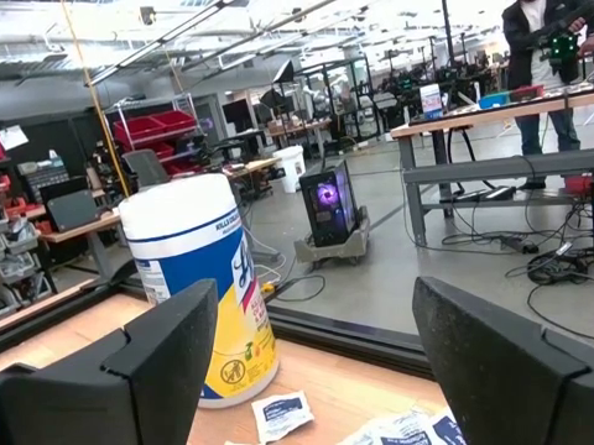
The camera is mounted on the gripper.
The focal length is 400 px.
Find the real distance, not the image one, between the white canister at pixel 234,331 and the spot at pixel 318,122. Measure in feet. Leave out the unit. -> 15.1
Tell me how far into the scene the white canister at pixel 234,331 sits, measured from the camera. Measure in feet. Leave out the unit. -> 1.2
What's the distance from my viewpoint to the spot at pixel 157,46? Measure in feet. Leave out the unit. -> 14.0
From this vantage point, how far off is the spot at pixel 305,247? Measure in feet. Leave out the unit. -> 9.1
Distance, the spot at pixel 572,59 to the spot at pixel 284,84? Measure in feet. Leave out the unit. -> 11.1
